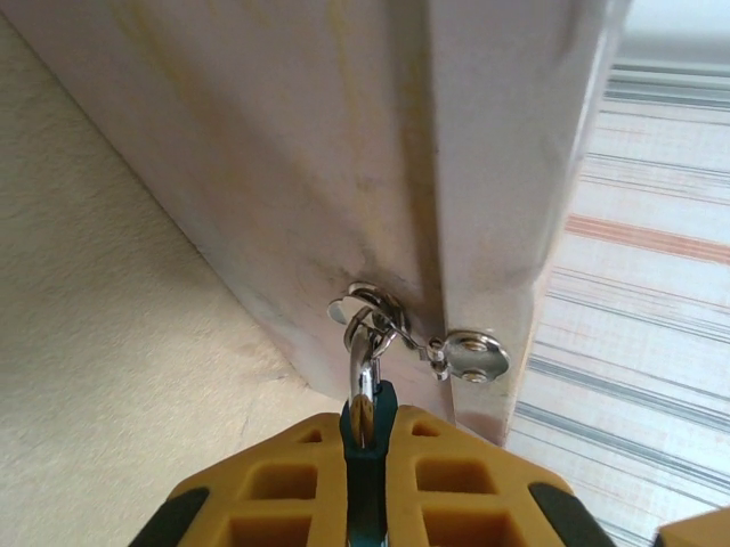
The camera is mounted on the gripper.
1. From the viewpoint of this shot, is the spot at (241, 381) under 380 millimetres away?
yes
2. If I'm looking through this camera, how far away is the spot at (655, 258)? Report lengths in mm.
649
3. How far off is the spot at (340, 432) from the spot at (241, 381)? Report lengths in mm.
81
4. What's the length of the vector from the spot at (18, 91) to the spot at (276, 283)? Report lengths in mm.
61
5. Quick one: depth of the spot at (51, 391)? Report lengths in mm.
92
